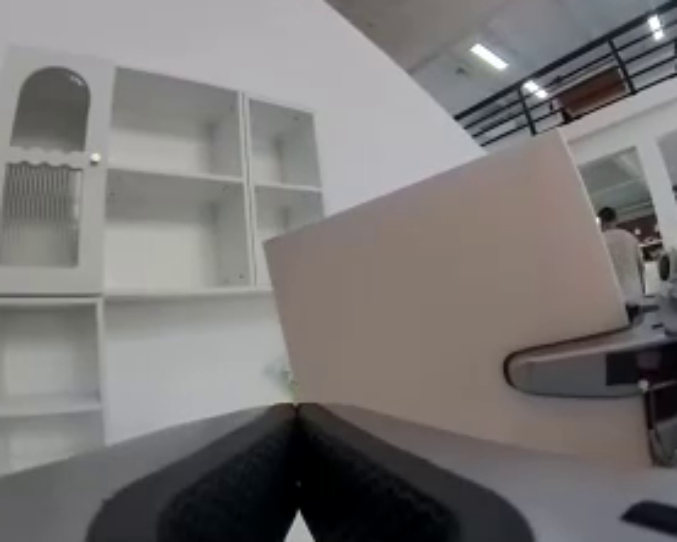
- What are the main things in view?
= White shelving unit, glass-fronted cabinet door, large flat panel, gripper jaws, railing, a person
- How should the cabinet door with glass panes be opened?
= Pull gently on its small round knob, without pressing the glass
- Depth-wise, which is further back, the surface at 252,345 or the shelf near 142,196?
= surface at 252,345
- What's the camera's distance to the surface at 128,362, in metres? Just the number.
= 0.905
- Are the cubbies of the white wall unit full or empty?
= Empty
